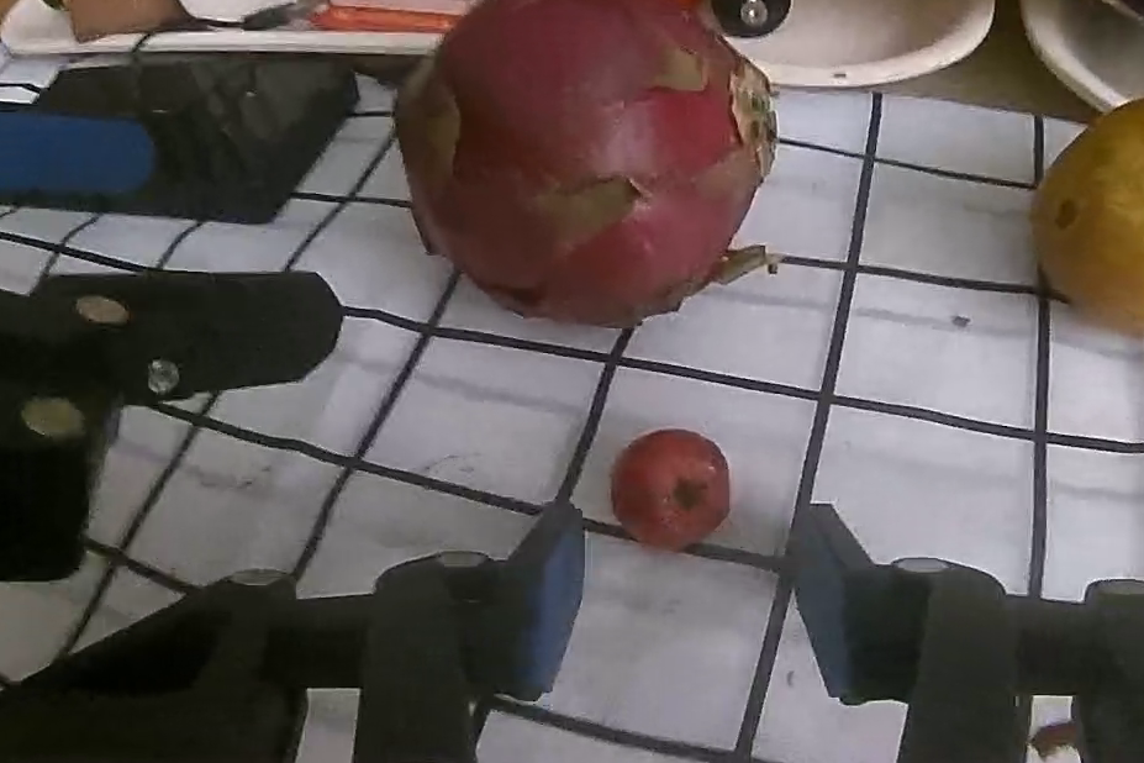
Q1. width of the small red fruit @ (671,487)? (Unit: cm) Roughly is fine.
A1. 2 centimeters.

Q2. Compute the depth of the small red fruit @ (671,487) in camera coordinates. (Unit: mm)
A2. 163 millimeters.

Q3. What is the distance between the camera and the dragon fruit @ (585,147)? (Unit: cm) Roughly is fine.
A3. 16 centimeters.

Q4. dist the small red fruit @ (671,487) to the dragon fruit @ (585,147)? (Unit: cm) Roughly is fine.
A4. 6 centimeters.

